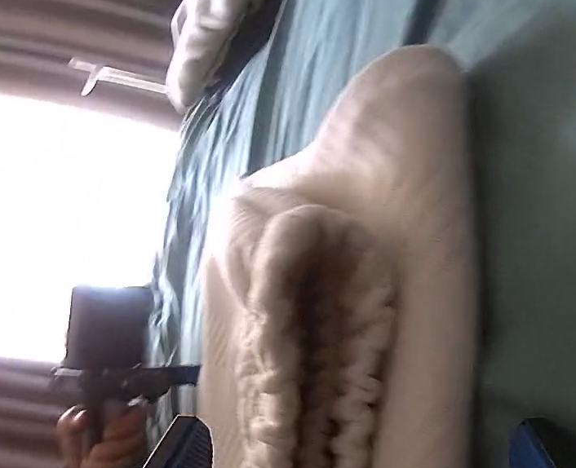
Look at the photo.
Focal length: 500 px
Estimate the distance between the camera and the surface at <67, 170>.
[A] 432.3 centimeters
[B] 237.8 centimeters
[C] 130.9 centimeters
[D] 785.7 centimeters
[B] 237.8 centimeters
Camera distance of the surface at <23, 175>?
[A] 235.0 centimeters
[B] 110.8 centimeters
[C] 52.2 centimeters
[D] 24.6 centimeters
[A] 235.0 centimeters
Which has the lower depth value, the surface at <14, 19> or the surface at <454, 346>?
[A] the surface at <14, 19>
[B] the surface at <454, 346>
[B] the surface at <454, 346>
What's the camera's distance to the surface at <330, 161>?
[A] 10.6 centimeters
[B] 29.1 centimeters
[C] 17.5 centimeters
[D] 48.2 centimeters
[C] 17.5 centimeters
Determine the distance from the surface at <23, 175> to the surface at <14, 19>.
[A] 88.5 centimeters
[B] 41.5 centimeters
[A] 88.5 centimeters
Give me the range from the camera to the surface at <286, 253>.
[A] 13.5 centimeters
[B] 6.3 centimeters
[C] 2.9 centimeters
[A] 13.5 centimeters
How far is the surface at <276, 428> from where the picture was taken?
[A] 6.6 centimeters
[B] 51.6 centimeters
[C] 13.0 centimeters
[D] 25.9 centimeters
[C] 13.0 centimeters
how far apart the surface at <276, 428> and the surface at <67, 170>
[A] 147.4 centimeters
[B] 254.3 centimeters
[C] 438.8 centimeters
[D] 85.4 centimeters
[B] 254.3 centimeters
